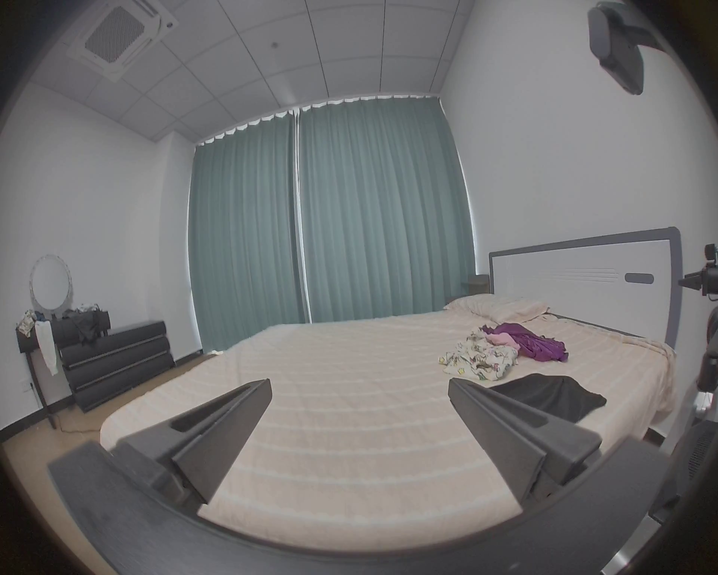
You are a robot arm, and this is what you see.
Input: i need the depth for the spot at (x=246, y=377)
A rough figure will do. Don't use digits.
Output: Sixty-eight centimetres
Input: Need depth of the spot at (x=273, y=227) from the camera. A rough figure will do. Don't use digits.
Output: One hundred eighty-nine centimetres
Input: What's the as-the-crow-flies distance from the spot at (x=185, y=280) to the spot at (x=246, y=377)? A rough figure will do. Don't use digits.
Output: Two hundred eleven centimetres
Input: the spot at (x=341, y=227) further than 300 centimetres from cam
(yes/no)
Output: No
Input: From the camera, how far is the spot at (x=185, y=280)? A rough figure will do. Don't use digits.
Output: One hundred eighty-eight centimetres
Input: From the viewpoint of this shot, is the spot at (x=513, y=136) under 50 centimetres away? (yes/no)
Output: No
